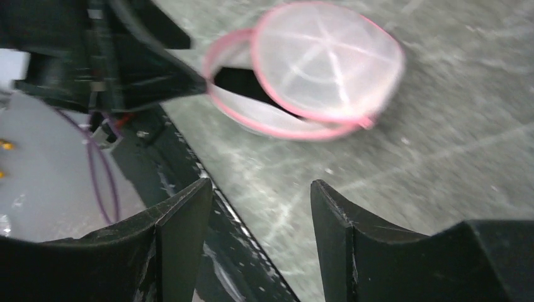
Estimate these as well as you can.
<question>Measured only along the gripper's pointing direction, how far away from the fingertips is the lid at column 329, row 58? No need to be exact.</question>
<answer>The approach-axis offset between the TCP and the lid at column 329, row 58 is 16 cm.</answer>
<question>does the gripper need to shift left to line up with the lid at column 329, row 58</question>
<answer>No.</answer>
